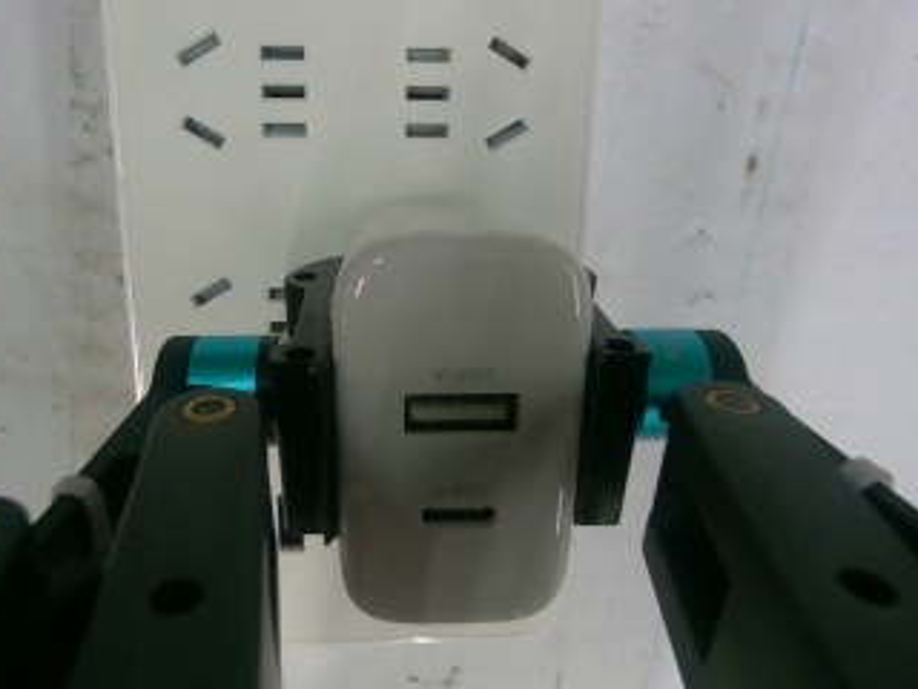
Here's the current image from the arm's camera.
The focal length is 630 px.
Measured side to side, is the white plug-in charger at (463, 308) larger than 3 inches?
Answer: No.
